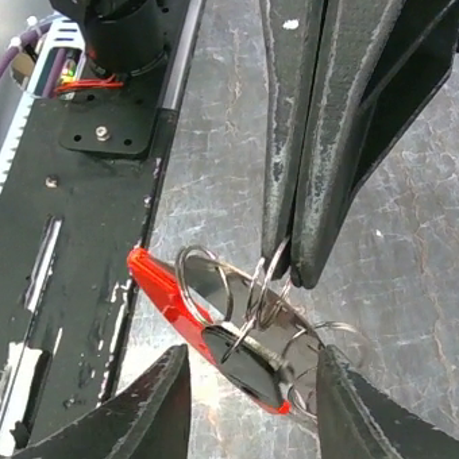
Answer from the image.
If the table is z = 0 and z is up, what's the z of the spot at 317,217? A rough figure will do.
255 millimeters
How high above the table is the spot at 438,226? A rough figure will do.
0 millimeters
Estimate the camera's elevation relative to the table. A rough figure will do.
361 millimeters
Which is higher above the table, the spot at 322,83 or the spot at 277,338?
The spot at 322,83
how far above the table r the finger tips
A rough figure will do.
218 millimeters
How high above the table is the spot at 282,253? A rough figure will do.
248 millimeters
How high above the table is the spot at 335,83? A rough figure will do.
273 millimeters
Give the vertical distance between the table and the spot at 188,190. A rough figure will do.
0 millimeters
